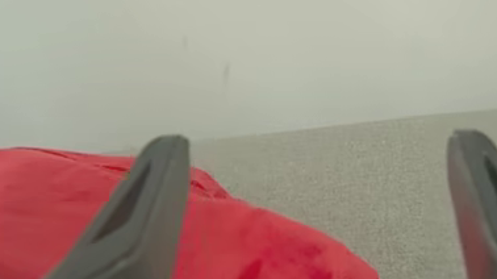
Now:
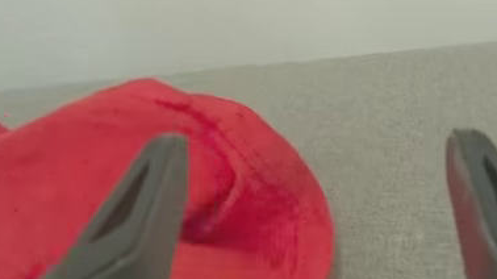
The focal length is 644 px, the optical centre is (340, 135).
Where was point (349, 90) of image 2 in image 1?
[279, 168]
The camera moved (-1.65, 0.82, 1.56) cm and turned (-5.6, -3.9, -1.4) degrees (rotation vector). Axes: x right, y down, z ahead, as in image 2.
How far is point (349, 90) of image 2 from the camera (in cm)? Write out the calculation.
Same point in image 1: (279, 168)
Lens distortion: small
Without the rotation = (279, 168) rotated by (5.6, 3.9, 1.4) degrees = (323, 104)
Shift in x = 323 - 349 = -26 px
Pixels from centre = 323 - 340 = -17 px
Depth = (focal length * move right - pixels from centre * move ahead) / shift = (644 * (-1.65) - (-17) * 1.56) / (-26) = (-1062.6 - (-26.52)) / (-26) = -1036.08 / (-26) = 39.8 cm
